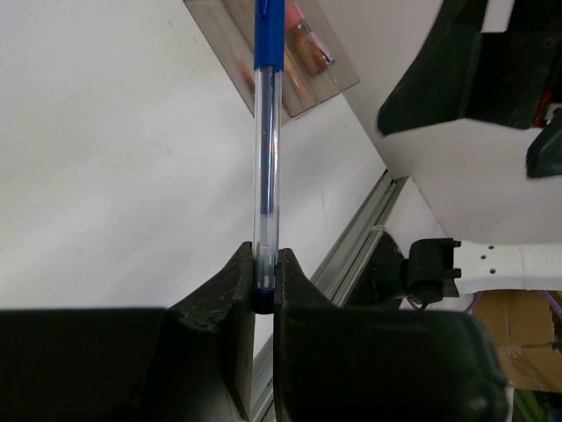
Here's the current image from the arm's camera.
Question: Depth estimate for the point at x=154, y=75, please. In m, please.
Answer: 0.424 m

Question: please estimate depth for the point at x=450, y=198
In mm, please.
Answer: 756 mm

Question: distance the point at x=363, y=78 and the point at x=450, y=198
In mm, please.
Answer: 321 mm

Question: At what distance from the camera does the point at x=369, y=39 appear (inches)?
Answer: 26.1 in

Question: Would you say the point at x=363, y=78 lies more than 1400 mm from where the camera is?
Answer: no

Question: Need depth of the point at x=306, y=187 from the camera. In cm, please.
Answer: 55.3 cm

